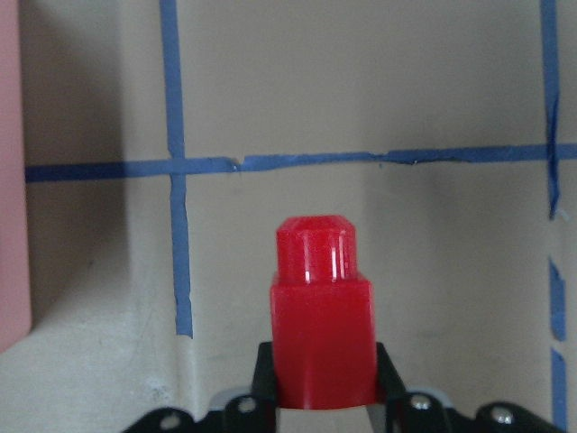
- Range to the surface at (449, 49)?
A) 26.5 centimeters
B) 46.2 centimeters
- A) 26.5 centimeters
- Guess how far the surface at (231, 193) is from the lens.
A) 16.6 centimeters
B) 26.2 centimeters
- B) 26.2 centimeters
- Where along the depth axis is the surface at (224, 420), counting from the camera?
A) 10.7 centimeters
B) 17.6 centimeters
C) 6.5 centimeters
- A) 10.7 centimeters
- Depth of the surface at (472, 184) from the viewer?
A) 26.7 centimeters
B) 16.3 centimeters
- A) 26.7 centimeters
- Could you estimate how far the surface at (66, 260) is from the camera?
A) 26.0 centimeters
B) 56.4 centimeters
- A) 26.0 centimeters
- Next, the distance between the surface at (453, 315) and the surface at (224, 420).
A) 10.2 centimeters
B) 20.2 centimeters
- B) 20.2 centimeters
